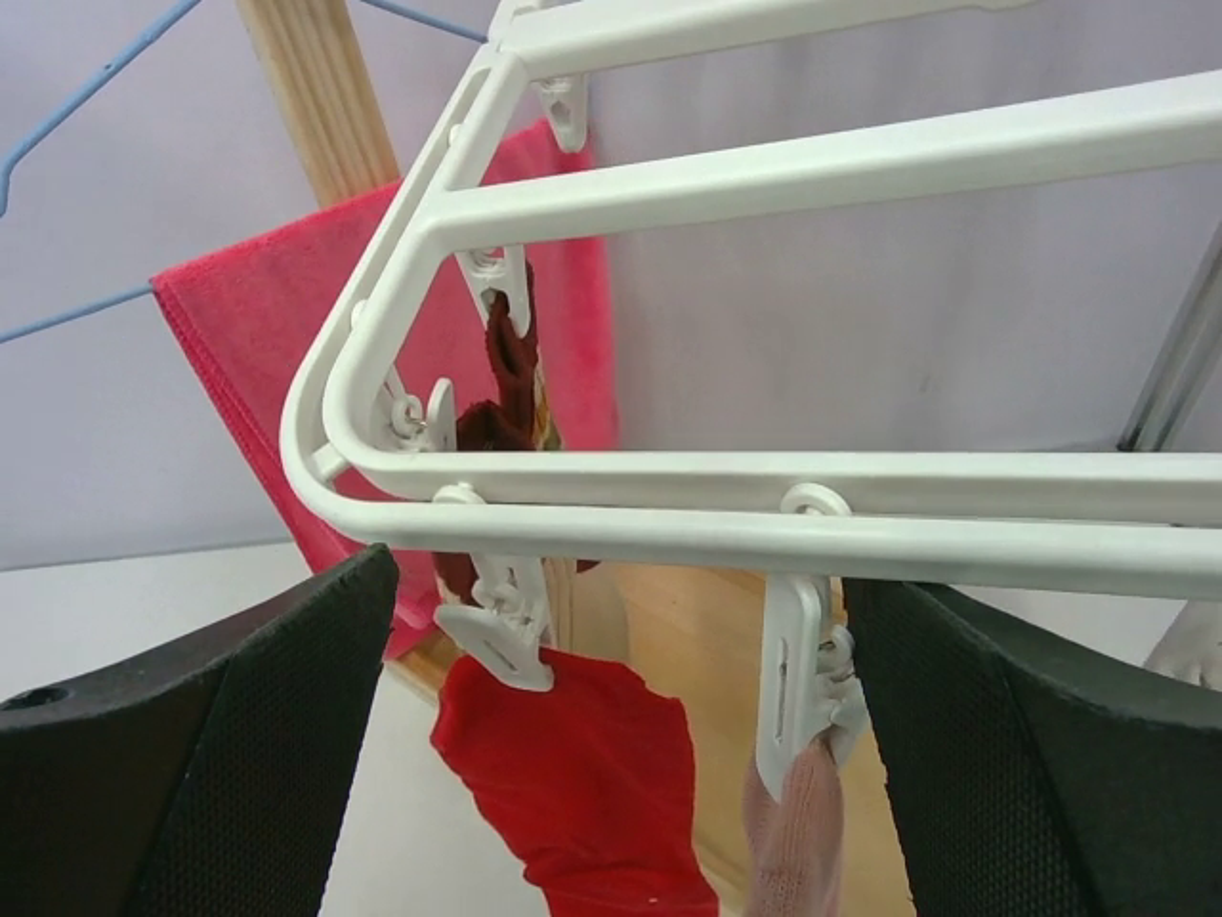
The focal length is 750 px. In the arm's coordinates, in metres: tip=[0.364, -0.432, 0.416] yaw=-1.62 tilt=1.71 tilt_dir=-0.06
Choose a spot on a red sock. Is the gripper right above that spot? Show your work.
Red sock: pixel (604, 854)
Spot straight below the gripper: (613, 555)
Offset right in the picture ≈ -0.020 m
Offset up in the picture ≈ 0.006 m (measured parallel to the ground, though from here the point appears below the landing spot)
Picture right, in the arm's axes = (cos(yaw), sin(yaw)) = (cos(-1.62), sin(-1.62)) = (-0.049, -0.999)
Picture up, in the arm's axes = (-sin(yaw), cos(yaw)) = (0.999, -0.049)
Move = offset right × picture right + offset up × picture up = -0.020 × (-0.049, -0.999) + 0.006 × (0.999, -0.049) = (0.007, 0.020) m
Target = tip + move = (0.364, -0.432) + (0.007, 0.020) = (0.371, -0.412) m
Distance to move = √(0.007² + 0.020²) = 0.021 m
Lined up (within 0.02 m)? 0.021 ≥ 0.02, so no
